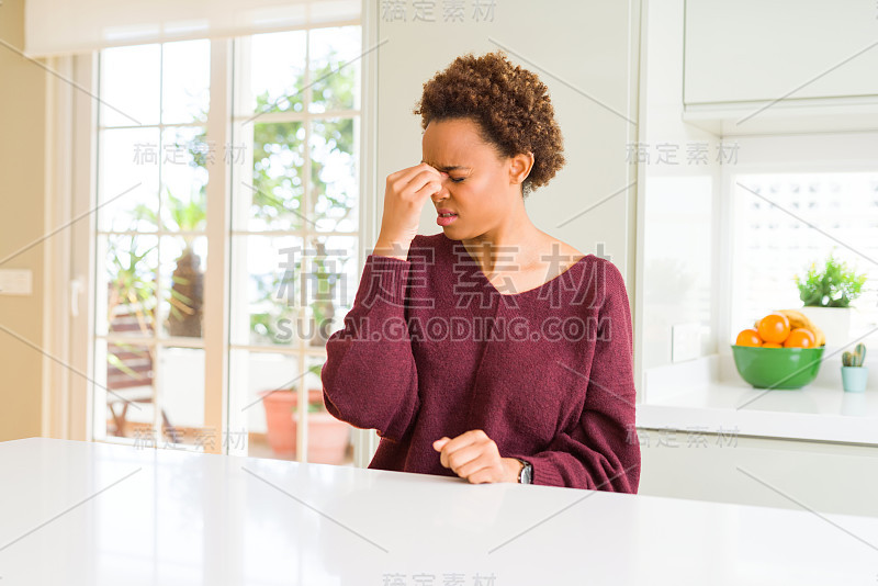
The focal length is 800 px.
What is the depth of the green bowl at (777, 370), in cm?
196.0
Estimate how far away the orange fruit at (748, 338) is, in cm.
198.8
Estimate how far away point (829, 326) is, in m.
2.09
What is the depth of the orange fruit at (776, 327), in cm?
196.6
